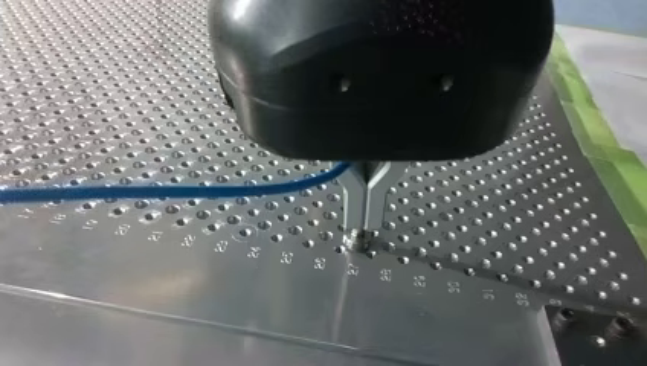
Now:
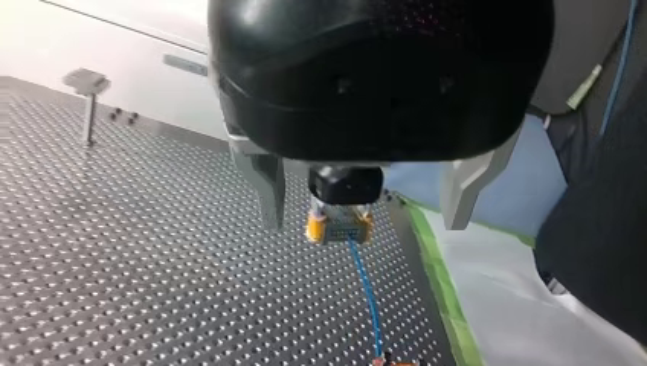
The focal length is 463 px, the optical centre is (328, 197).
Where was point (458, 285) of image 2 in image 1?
[593, 81]
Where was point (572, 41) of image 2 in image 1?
out of view
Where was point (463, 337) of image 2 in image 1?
[594, 123]
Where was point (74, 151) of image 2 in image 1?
out of view
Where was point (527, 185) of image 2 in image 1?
out of view
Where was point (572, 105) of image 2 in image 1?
out of view
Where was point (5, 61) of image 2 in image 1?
out of view
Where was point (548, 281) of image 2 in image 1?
out of view
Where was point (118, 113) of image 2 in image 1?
out of view
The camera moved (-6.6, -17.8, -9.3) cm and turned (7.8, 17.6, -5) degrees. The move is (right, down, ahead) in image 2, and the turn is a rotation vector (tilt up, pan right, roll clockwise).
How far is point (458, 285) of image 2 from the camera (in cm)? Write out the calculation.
In image 1: (593, 81)
Lens distortion: small
Without the rotation = (593, 81) rotated by (-7.8, -17.6, 5) degrees = (430, 170)
Shift in y = 170 - 285 = -115 px
Pixels from centre = 170 - 197 = -27 px
Depth = (focal length × move down - pixels from centre × move ahead) / shift = (463 × (-17.8) - (-27) × (-9.3)) / (-115) = (-8241.4 - 251.1) / (-115) = -8492.5 / (-115) = 73.8 cm
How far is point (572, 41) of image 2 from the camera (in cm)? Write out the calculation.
In image 1: out of view, so can't triangulate
Estimated depth ≈ 124.5 cm
